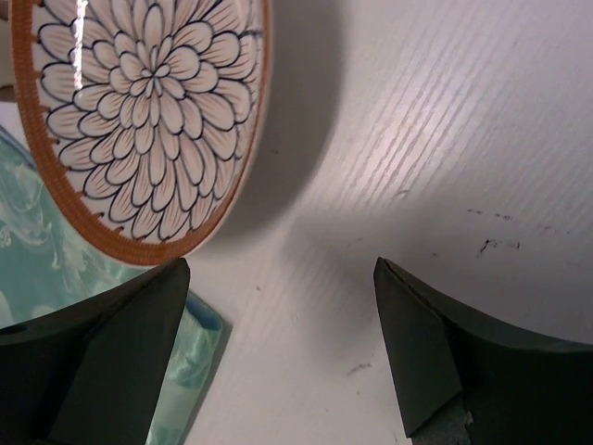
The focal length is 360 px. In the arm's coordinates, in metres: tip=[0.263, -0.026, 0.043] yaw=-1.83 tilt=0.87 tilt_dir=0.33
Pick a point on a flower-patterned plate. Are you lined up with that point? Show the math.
Flower-patterned plate: at (139, 120)
Spot straight below the gripper: (319, 252)
Error right in the picture ≈ -0.121 m
Error up in the picture ≈ 0.065 m
Picture right, in the arm's axes = (cos(yaw), sin(yaw)) = (cos(-1.83), sin(-1.83)) = (-0.256, -0.967)
Picture up, in the arm's axes = (-sin(yaw), cos(yaw)) = (0.967, -0.256)
Move = error right * picture right + error up * picture up = -0.121 * (-0.256, -0.967) + 0.065 * (0.967, -0.256) = (0.094, 0.100) m
Target = tip + move = (0.263, -0.026) + (0.094, 0.100) = (0.357, 0.074) m
Distance to move = sqrt(0.094^2 + 0.100^2) = 0.137 m
Lined up (within 0.02 m)? 0.137 >= 0.02, so no
